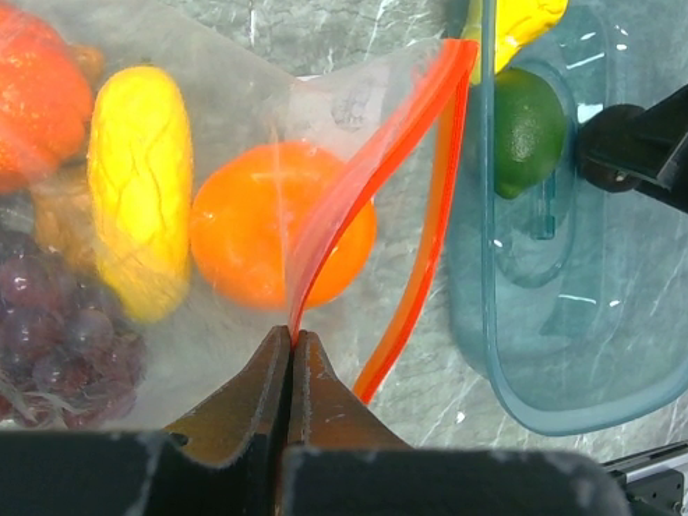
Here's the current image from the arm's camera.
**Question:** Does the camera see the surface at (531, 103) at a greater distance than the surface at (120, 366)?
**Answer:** yes

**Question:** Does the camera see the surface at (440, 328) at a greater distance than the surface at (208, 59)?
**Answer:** yes

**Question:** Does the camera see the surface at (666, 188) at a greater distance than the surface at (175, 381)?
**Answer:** yes

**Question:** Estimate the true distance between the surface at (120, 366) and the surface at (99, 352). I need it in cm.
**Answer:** 1.7

